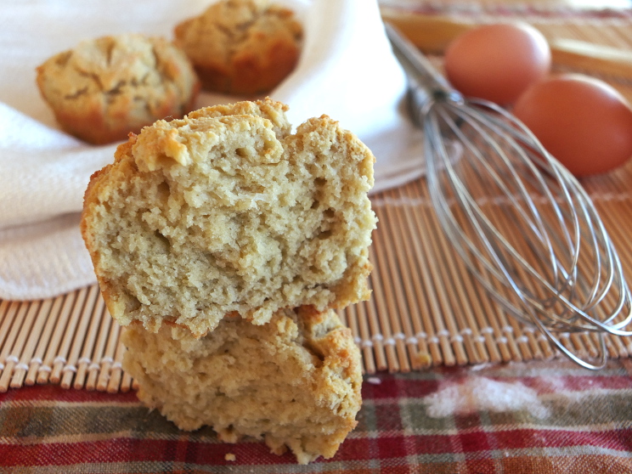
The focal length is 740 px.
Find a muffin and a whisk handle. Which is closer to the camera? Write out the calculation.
Muffin: at (231, 219), depth ≈ 19.7 cm
Whisk handle: at (420, 70), depth ≈ 31.9 cm
Depths: 19.7 < 31.9
Closer: muffin
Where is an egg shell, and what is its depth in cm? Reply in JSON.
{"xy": [497, 61], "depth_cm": 32.0}
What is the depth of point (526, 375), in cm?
24.5
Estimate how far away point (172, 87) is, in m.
0.28
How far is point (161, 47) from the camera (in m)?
0.29
